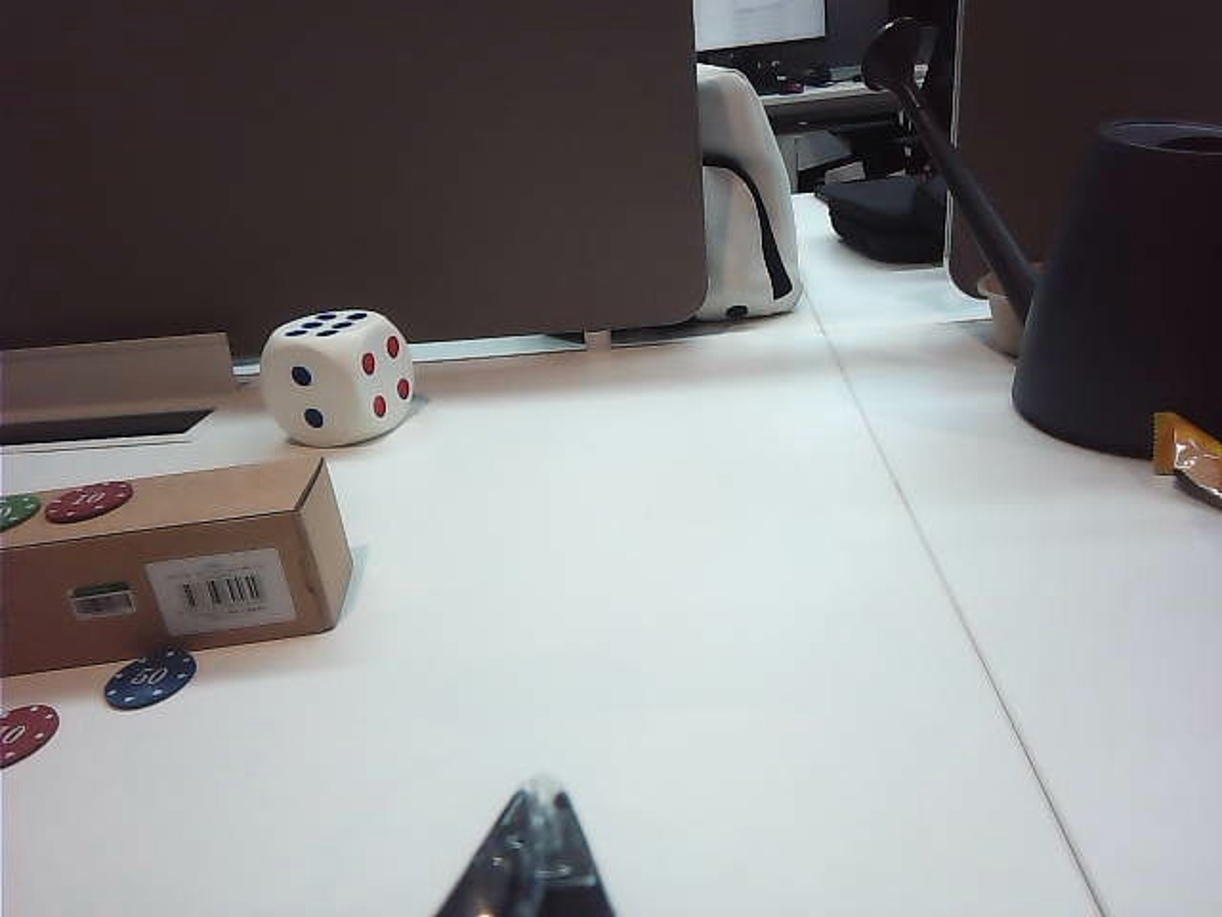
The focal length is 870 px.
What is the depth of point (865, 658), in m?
0.366
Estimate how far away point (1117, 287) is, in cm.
48.4
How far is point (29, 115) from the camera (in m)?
0.704
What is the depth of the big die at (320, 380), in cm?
62.7
